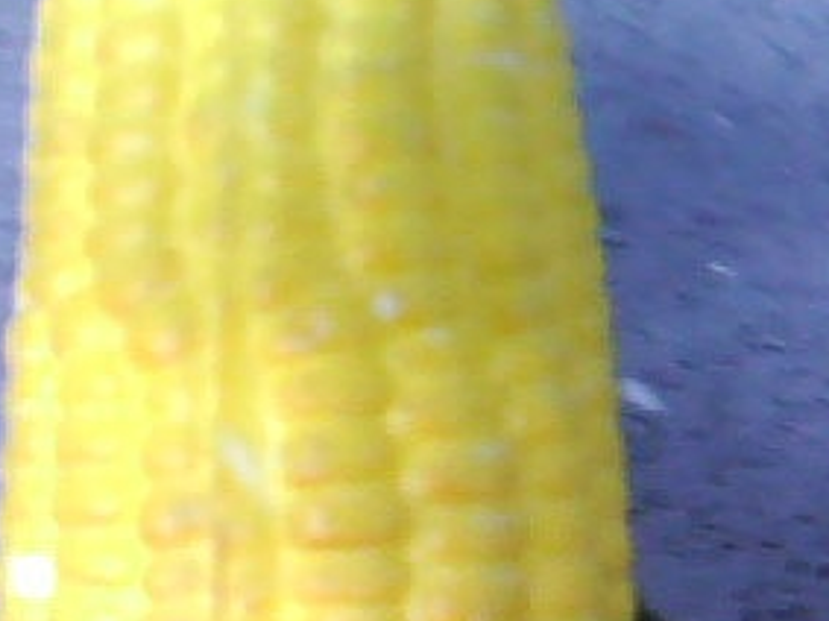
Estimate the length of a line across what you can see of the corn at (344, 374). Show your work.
True span ≈ 4.2 cm
Edges: (8, 383), (611, 368)
Span in pixels = √((611 − 8)² + (383 − 368)²) = 603 px
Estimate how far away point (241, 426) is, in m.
0.09
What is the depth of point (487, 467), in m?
0.09
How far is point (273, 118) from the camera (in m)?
0.09
